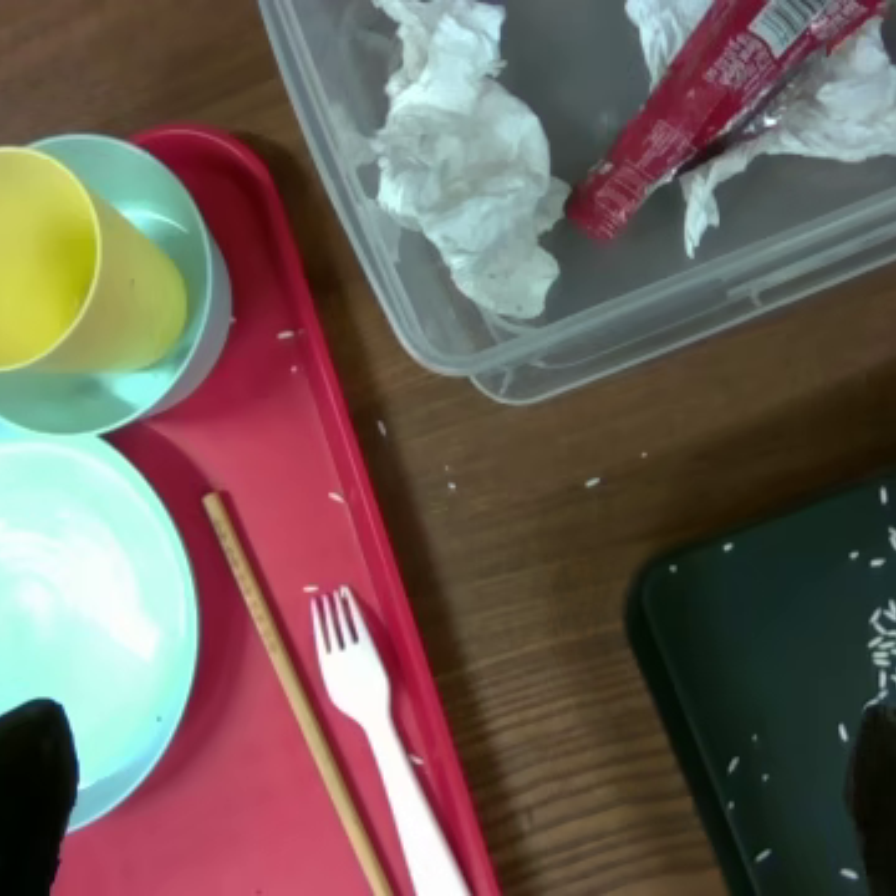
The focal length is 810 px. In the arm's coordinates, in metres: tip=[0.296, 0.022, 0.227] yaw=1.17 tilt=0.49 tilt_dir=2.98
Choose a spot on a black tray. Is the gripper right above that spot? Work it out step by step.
Black tray: pixel (747, 611)
Where the gripper would land: (537, 560)
Error right in the image ≈ 0.082 m
Error up in the image ≈ -0.019 m
Image right, in the arm's axes = (cos(yaw), sin(yaw)) = (cos(1.17), sin(1.17)) = (0.390, 0.921)
Image up, in the arm's axes = (-sin(yaw), cos(yaw)) = (-0.921, 0.390)
Move = error right × image right + error up × image up = 0.082 × (0.390, 0.921) + (-0.019) × (-0.921, 0.390) = (0.049, 0.068) m
Target = tip + move = (0.296, 0.022) + (0.049, 0.068) = (0.345, 0.090) m
Distance to move = √(0.049² + 0.068²) = 0.084 m
Lined up (within 0.02 m)? 0.084 ≥ 0.02, so no
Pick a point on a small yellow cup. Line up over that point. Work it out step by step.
Small yellow cup: pixel (46, 289)
Where the gripper would land: (537, 560)
Error right in the image ≈ -0.189 m
Error up in the image ≈ 0.106 m
Image right, in the arm's axes = (cos(yaw), sin(yaw)) = (cos(1.17), sin(1.17)) = (0.390, 0.921)
Image up, in the arm's axes = (-sin(yaw), cos(yaw)) = (-0.921, 0.390)
Move = error right × image right + error up × image up = -0.189 × (0.390, 0.921) + 0.106 × (-0.921, 0.390) = (-0.171, -0.133) m
Target = tip + move = (0.296, 0.022) + (-0.171, -0.133) = (0.125, -0.111) m
Distance to move = √((-0.171)² + (-0.133)²) = 0.217 m
Lined up before moving (within 0.02 m)? 0.217 ≥ 0.02, so no
